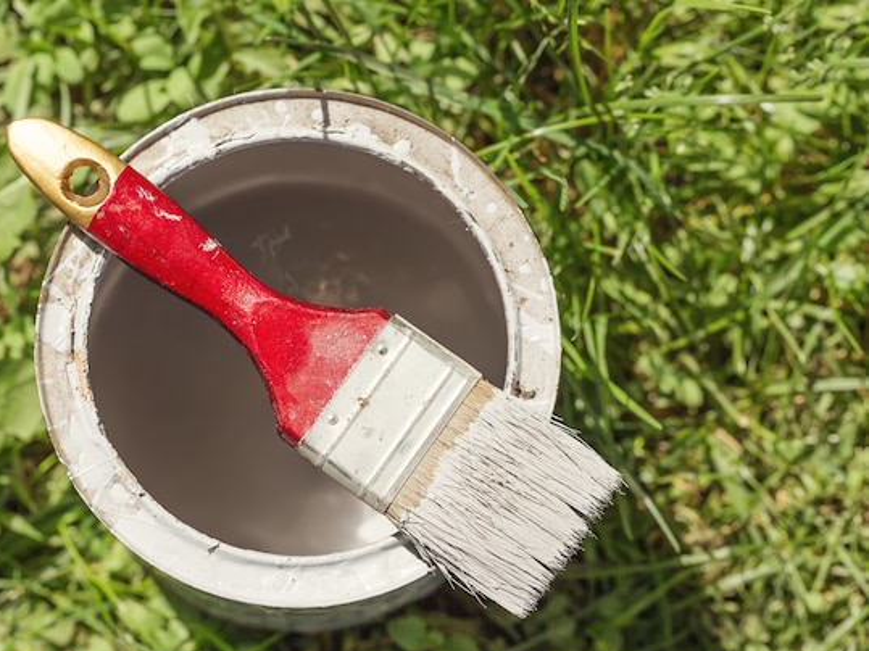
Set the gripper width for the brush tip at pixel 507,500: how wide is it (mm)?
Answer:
56 mm
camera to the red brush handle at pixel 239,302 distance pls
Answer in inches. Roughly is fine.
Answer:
22 in
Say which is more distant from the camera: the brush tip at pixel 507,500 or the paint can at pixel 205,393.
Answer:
The paint can
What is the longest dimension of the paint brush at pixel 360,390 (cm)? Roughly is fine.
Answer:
21 cm
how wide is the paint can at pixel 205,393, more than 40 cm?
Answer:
No
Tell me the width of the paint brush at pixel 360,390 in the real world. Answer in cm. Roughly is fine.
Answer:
5 cm
